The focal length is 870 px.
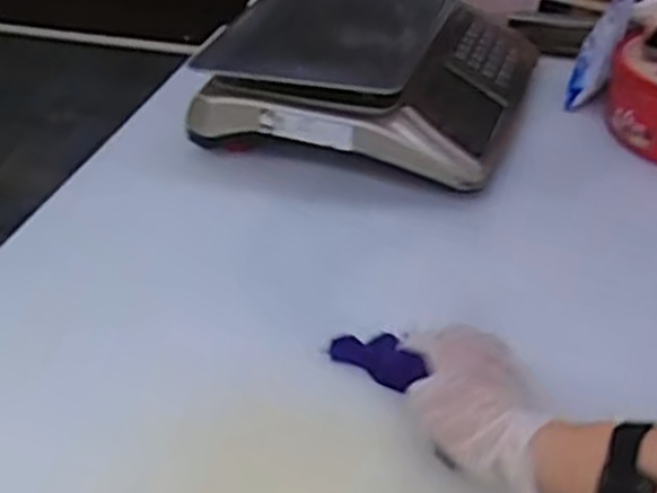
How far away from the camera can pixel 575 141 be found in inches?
37.66

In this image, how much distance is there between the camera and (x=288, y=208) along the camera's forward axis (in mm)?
901

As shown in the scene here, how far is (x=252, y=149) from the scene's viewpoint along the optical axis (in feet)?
3.197

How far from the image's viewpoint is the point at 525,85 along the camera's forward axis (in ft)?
3.469

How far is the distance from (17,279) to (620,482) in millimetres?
600

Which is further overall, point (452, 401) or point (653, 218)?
point (653, 218)

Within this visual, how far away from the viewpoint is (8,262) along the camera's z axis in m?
0.866

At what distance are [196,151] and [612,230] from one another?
46.1 cm

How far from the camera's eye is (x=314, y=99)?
3.009 ft

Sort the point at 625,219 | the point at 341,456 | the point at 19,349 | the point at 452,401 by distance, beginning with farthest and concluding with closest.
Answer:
1. the point at 625,219
2. the point at 19,349
3. the point at 341,456
4. the point at 452,401

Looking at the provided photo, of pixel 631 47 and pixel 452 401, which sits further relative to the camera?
pixel 631 47

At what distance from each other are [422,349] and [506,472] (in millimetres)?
134

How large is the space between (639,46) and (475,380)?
1.766 feet

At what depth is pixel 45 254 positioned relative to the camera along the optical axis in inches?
34.51

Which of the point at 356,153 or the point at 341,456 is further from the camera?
the point at 356,153

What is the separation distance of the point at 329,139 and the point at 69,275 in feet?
0.984

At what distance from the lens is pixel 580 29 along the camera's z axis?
3.792 ft

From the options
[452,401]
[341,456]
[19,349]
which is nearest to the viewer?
[452,401]

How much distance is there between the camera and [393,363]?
707mm

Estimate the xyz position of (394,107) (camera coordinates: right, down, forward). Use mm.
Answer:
(68, -144, 895)

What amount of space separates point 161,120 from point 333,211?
0.733 feet

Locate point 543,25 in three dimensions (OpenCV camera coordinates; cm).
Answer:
(28.8, -29.6, 114.9)

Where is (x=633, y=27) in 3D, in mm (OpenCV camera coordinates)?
(359, -257, 1008)
